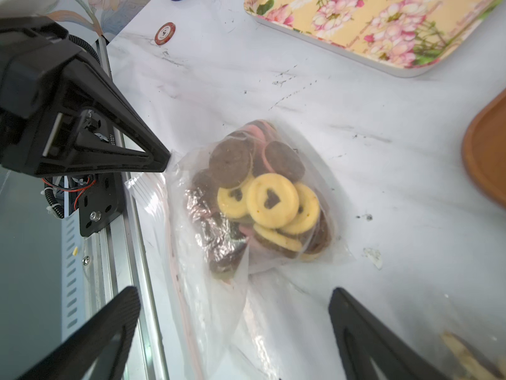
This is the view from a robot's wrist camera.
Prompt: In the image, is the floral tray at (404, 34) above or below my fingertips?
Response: Above

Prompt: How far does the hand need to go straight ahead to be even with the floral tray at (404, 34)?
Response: Approximately 5.3 inches

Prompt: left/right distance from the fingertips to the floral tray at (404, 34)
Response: Right by 5.2 inches

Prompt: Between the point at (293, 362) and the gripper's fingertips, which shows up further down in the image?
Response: The point at (293, 362)

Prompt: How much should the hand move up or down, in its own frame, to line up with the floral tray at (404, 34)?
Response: Up by 4.3 inches

